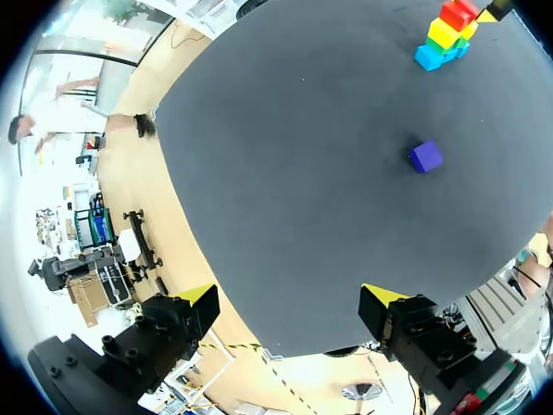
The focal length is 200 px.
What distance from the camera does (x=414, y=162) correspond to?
0.623ft

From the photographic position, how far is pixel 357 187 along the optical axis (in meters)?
0.234

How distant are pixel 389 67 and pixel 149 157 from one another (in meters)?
2.126

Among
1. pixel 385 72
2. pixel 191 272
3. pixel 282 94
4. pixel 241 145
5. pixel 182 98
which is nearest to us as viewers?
pixel 385 72

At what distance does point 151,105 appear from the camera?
64.64 inches

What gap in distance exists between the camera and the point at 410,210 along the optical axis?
0.205 m

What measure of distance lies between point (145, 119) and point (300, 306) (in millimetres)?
2400

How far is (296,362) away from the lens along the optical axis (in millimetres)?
1239

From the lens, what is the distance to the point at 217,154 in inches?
12.69

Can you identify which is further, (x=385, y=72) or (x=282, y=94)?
(x=282, y=94)

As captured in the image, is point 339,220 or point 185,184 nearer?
point 339,220

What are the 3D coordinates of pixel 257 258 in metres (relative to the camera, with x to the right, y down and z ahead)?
(-0.031, 0.083, 0.309)

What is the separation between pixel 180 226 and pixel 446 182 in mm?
1723

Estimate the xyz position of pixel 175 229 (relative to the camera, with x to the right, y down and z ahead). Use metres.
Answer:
(-0.903, 0.185, 1.569)

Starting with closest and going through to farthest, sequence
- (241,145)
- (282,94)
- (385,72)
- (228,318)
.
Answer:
(385,72), (282,94), (241,145), (228,318)

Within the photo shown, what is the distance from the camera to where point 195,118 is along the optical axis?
1.115 feet

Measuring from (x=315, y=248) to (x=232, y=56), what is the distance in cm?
38.2

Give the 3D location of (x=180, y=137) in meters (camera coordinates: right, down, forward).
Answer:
(-0.208, -0.151, 0.364)

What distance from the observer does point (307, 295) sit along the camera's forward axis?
27.9 cm

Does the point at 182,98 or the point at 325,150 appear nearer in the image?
the point at 325,150

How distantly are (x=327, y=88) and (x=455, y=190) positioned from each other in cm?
22.4

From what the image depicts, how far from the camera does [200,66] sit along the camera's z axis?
12.94 inches

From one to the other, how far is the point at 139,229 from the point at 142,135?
1033 mm
